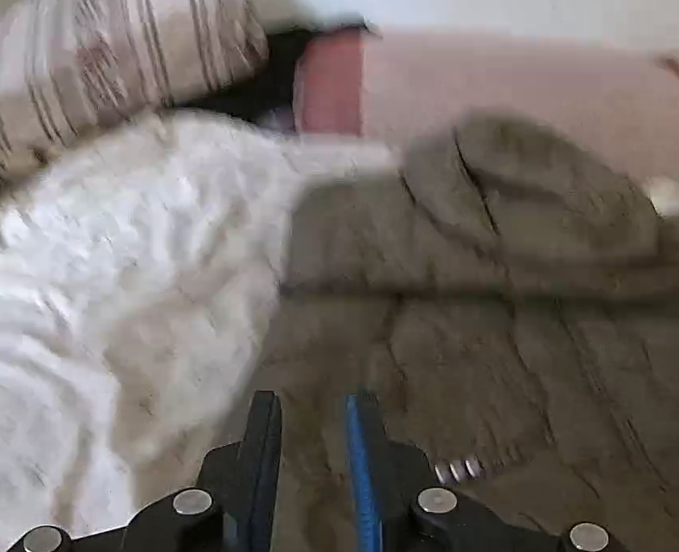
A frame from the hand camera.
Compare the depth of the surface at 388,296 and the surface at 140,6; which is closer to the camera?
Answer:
the surface at 388,296
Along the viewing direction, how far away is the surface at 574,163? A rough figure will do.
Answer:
472 millimetres
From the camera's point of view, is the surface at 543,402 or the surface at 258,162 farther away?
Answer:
the surface at 258,162
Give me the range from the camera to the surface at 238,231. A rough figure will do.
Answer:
560 millimetres
